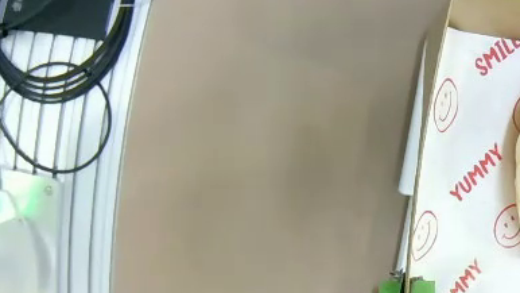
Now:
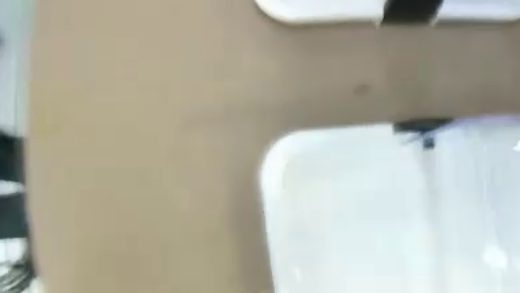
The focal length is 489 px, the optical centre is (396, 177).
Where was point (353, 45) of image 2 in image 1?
out of view
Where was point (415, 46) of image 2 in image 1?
out of view
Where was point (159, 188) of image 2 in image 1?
[316, 18]
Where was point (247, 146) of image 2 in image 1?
[415, 9]
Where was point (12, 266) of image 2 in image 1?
[75, 68]
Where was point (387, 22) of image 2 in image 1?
out of view
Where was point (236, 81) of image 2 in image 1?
out of view
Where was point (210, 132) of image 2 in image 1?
out of view
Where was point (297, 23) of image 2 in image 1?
out of view
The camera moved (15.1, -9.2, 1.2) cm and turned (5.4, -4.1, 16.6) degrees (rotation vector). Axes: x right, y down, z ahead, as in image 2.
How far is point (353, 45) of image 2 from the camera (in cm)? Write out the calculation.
Match in image 1: out of view, so can't triangulate
Estimated depth ≈ 47.4 cm
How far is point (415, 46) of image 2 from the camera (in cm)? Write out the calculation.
Match in image 1: out of view, so can't triangulate
Estimated depth ≈ 49.0 cm
